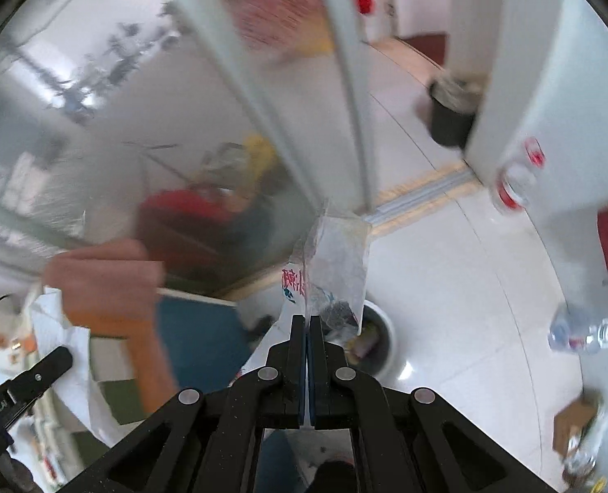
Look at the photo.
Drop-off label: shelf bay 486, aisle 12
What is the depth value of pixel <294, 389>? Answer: 7.4 cm.
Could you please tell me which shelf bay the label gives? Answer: Bay 486
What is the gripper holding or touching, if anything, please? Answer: A clear plastic wrapper or bag
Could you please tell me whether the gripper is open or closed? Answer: Closed or nearly closed
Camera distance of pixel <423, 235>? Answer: 87.0 cm.
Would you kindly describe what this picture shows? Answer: A black gripper holds a piece of clear plastic above a round white container on a pale tiled floor, beside a glass sliding partition, with plastic bottles along the wall and a dark bin further back.
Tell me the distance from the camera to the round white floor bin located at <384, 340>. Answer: 61.8 cm.
